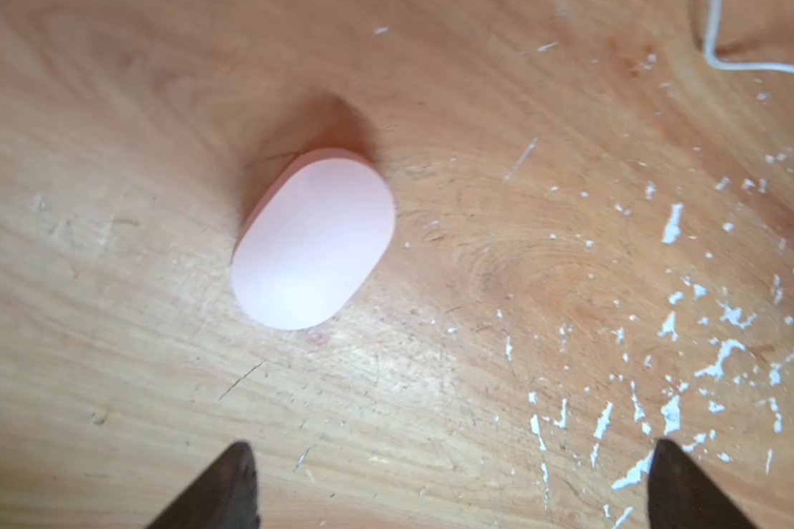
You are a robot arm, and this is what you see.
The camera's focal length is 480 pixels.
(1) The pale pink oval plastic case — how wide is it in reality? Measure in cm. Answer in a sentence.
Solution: I'd say 4.1 cm.
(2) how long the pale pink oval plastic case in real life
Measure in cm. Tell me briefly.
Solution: About 5.9 cm.
